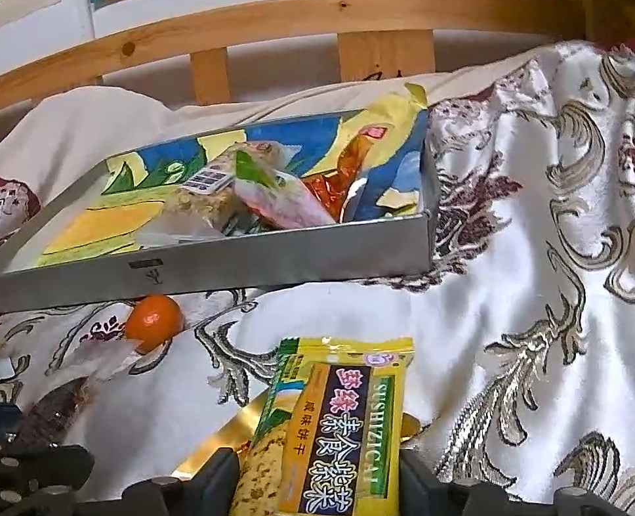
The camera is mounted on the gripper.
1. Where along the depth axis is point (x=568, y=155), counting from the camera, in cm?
Roughly 32.0 cm from the viewpoint.
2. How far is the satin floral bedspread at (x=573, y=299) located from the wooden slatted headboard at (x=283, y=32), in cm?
They're about 49.6 cm apart.
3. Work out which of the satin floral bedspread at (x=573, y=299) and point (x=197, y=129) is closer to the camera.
The satin floral bedspread at (x=573, y=299) is closer.
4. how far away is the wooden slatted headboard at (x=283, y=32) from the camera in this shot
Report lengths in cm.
I'd say 57.6 cm.
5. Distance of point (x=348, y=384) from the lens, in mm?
The camera is 156 mm from point (x=348, y=384).
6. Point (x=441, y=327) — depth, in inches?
8.1 in or so.
